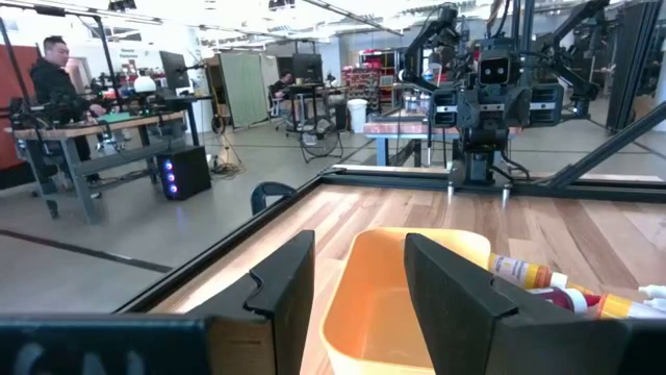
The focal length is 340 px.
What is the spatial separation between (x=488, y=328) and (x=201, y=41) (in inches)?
218.24

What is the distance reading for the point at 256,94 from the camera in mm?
3604

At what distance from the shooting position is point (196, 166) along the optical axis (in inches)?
140.62

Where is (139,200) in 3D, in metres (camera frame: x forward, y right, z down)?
(3.531, -2.057, 0.108)

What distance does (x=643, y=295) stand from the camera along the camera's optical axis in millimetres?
375

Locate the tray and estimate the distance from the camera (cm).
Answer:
(401, 302), 39.0 cm

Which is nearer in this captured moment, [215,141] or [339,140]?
[339,140]

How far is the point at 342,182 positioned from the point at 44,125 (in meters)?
3.34

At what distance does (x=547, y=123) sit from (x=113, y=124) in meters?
3.21

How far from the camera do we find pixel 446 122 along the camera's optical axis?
57.8 cm

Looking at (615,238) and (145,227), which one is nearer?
(615,238)

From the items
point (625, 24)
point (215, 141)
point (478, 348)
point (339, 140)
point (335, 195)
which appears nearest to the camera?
point (478, 348)

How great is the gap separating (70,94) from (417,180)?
352.6 cm

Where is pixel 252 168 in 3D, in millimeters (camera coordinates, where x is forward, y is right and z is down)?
(4356, -1068, -284)

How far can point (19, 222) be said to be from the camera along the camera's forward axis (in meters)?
3.17

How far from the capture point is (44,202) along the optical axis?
12.046 ft

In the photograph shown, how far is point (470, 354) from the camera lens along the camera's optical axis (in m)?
0.07

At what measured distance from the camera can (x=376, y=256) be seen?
15.83 inches
